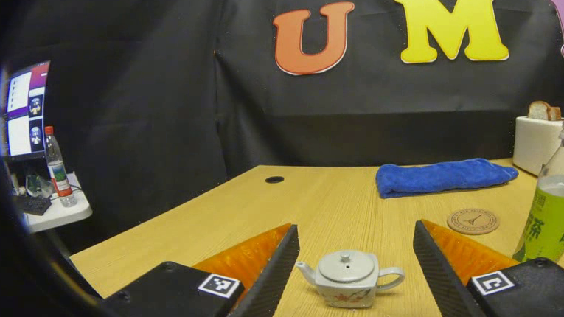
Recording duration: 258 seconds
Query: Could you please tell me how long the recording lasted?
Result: The recording lasted 258 seconds.
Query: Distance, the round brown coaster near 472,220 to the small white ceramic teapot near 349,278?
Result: Best guess: 25.5cm.
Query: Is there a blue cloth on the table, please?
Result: Yes, there is a blue cloth on the table.
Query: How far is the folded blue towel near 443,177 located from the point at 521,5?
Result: Close to 67.6cm.
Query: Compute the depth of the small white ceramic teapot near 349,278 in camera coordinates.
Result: Depth: 16.9cm.
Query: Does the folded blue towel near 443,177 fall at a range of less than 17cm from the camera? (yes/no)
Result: no
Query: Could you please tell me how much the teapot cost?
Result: I'm sorry, but I can't tell the teapot's price from the photo.
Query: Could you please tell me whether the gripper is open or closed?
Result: The gripper is open.
